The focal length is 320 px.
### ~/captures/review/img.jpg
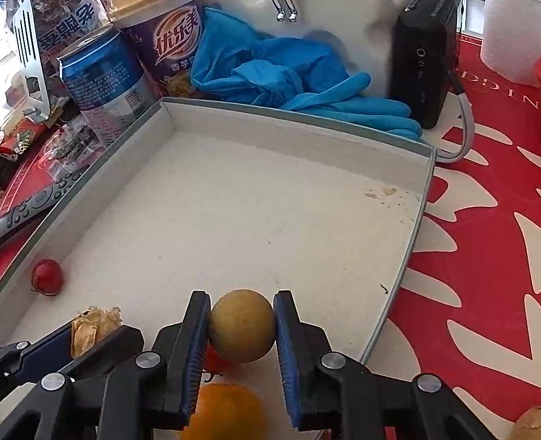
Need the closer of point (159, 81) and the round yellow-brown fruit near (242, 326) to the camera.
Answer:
the round yellow-brown fruit near (242, 326)
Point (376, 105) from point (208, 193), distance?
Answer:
~12.8 cm
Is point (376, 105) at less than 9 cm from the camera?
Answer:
no
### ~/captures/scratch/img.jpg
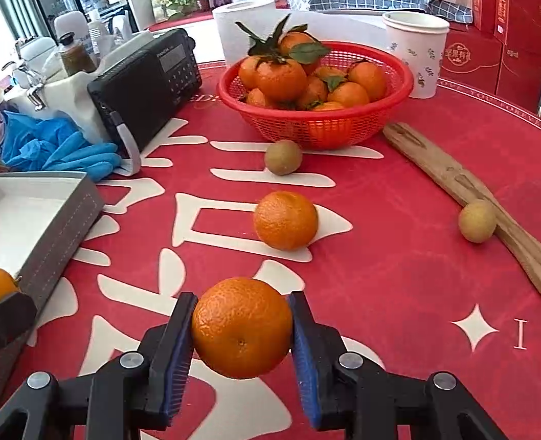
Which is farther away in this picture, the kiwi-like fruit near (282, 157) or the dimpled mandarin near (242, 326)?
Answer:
the kiwi-like fruit
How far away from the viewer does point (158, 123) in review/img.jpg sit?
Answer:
~24.0 cm
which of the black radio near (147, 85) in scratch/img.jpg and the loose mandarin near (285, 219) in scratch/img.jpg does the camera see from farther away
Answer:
the black radio
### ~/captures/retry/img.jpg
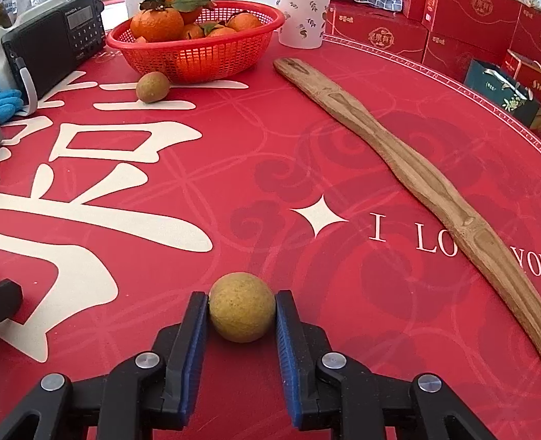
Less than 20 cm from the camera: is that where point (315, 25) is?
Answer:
no
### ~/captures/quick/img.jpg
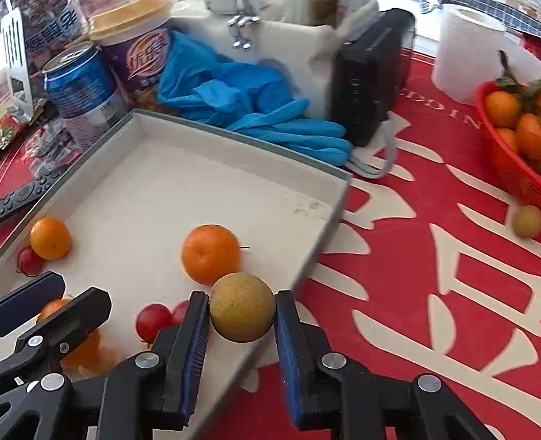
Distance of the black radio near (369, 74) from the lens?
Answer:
~20.2 cm
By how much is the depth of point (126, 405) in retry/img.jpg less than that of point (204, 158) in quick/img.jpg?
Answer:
20.5 cm
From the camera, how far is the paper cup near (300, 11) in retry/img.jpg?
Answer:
~28.5 cm
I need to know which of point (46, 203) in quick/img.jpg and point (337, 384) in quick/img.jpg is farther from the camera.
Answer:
point (46, 203) in quick/img.jpg
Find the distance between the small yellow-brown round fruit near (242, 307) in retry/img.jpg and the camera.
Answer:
~10.5 cm
